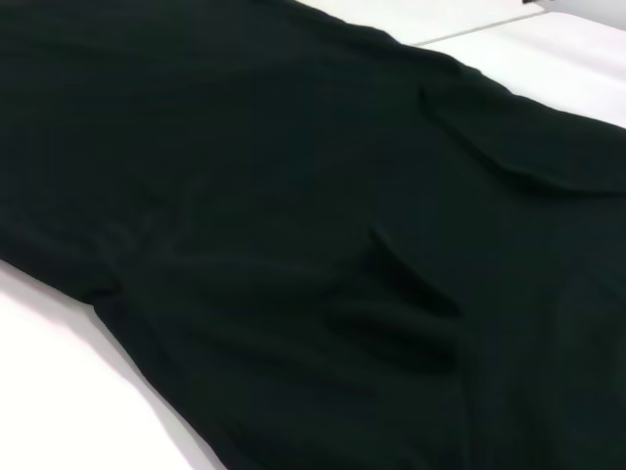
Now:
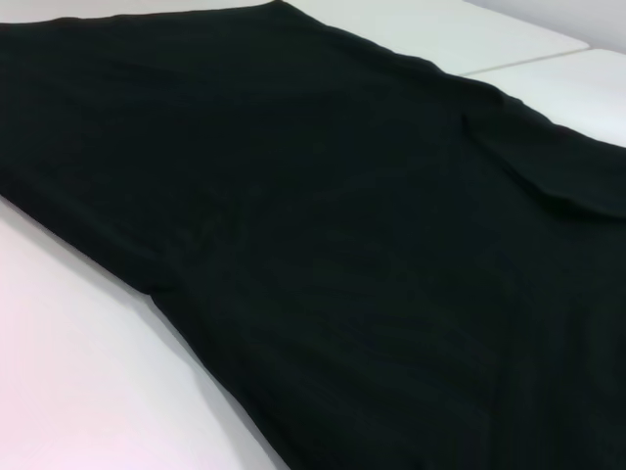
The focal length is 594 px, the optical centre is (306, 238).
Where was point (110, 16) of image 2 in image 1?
out of view
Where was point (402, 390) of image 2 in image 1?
[366, 395]
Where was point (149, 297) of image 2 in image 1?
[90, 307]
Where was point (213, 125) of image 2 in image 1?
[156, 108]
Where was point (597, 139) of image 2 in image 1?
[558, 109]
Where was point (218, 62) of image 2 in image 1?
[160, 37]
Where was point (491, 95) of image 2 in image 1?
[448, 66]
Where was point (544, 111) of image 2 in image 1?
[503, 80]
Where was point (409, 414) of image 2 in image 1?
[374, 422]
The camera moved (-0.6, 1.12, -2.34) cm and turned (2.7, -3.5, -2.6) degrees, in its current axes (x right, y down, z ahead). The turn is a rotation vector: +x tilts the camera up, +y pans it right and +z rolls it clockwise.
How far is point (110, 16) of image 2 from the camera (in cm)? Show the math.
Same point in image 1: out of view, so can't triangulate
Estimated depth ≈ 69.7 cm
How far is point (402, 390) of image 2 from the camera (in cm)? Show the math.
Same point in image 1: (366, 395)
Lens distortion: small
With the camera's turn undone = (366, 395) rotated by (-2.7, 3.5, 2.6) degrees = (396, 430)
Shift in y = 430 - 390 = 40 px
Pixels from centre = 430 - 238 = 192 px
Depth = (focal length · move down - pixels from centre · move ahead) / shift = (594 · 1.12 - 192 · (-2.34)) / 40 = (665.28 - (-449.28)) / 40 = 1114.56 / 40 = 27.9 cm
